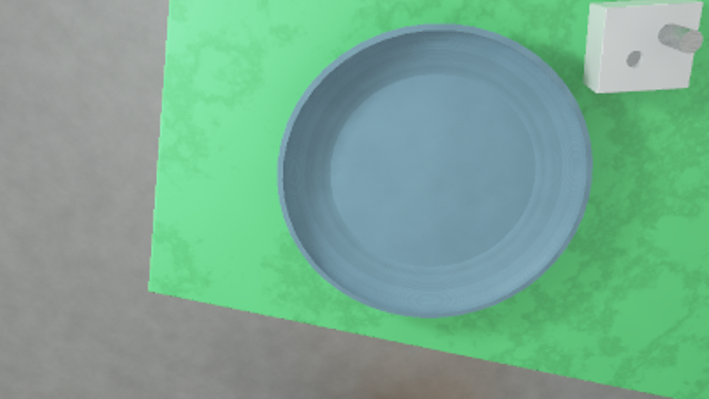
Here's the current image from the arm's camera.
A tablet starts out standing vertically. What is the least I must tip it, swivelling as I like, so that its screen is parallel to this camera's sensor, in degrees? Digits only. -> 66
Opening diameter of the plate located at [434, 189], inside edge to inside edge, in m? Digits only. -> 0.23
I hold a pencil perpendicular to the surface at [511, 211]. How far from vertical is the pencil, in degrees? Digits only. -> 0
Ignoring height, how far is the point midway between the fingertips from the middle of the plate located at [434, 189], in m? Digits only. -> 0.06
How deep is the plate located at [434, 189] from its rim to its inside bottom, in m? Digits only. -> 0.02
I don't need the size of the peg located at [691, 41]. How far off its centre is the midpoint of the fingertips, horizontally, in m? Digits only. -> 0.18
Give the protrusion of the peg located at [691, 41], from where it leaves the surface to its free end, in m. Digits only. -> 0.03
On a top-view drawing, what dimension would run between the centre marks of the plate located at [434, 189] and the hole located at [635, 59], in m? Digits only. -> 0.16
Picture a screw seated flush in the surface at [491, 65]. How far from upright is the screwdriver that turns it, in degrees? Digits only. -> 26
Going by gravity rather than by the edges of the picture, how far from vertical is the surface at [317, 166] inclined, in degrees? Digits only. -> 67
